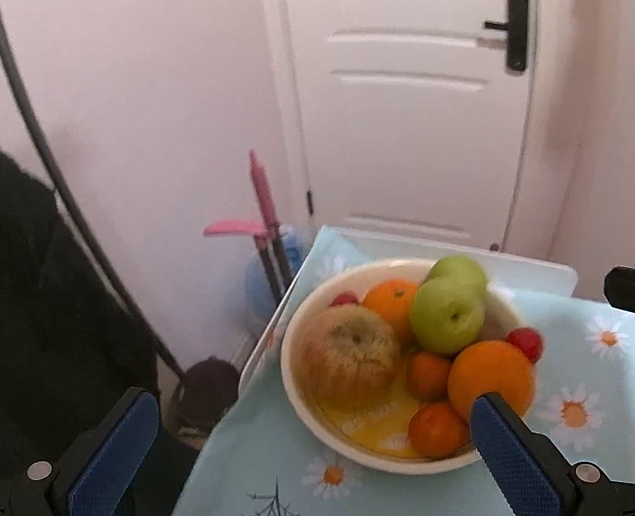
| 3D dist the point at (x=343, y=149) to the point at (x=274, y=459) | 114.7 cm |
| closer: the point at (x=274, y=459) or the point at (x=239, y=230) | the point at (x=274, y=459) |
| the point at (x=343, y=149) z distance from camera | 125.2 cm |
| the point at (x=129, y=434) range from camera | 8.4 cm |
| distance from camera to the point at (x=213, y=335) | 102.0 cm |
